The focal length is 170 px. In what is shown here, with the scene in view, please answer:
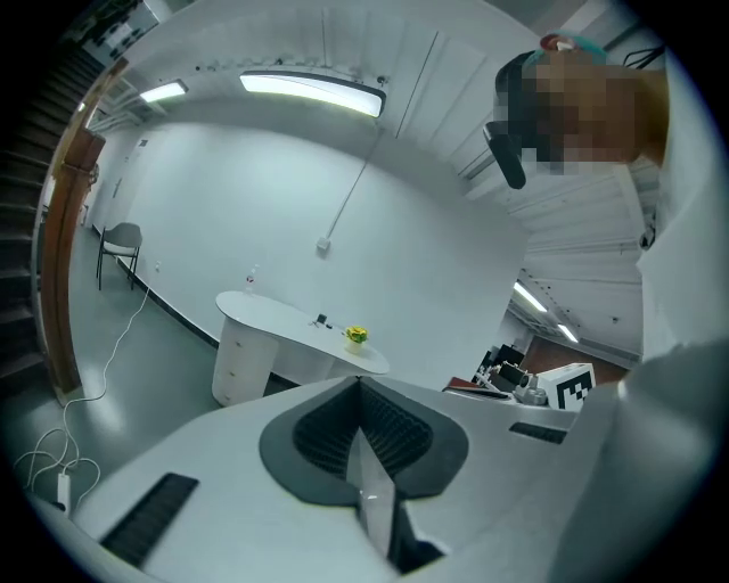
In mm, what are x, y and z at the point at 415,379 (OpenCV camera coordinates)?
(535, 852, 1504)

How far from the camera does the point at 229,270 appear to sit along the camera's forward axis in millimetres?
1286

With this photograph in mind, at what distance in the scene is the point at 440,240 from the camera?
140.2 cm

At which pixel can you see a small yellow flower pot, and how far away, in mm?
(357, 334), 1025 mm

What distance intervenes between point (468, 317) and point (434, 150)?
5.296 ft

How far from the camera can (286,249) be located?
1.31 metres

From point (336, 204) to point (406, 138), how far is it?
3.108ft

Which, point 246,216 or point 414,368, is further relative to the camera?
point 414,368

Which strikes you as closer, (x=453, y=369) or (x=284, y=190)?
(x=284, y=190)

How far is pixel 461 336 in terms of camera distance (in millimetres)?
1499

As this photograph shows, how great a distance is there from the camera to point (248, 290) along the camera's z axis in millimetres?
1086

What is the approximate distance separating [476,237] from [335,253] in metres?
1.34

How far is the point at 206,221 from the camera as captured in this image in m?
1.22

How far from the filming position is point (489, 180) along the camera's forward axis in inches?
41.18

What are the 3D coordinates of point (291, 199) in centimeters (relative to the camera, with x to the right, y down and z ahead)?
(-57.1, -76.6, 127.6)

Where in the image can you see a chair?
(119, 238)

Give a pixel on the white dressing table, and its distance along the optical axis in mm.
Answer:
(297, 338), 888 mm

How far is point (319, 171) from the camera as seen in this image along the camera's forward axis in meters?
1.27

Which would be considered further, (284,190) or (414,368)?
(414,368)

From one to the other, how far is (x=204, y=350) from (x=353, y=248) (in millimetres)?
1667
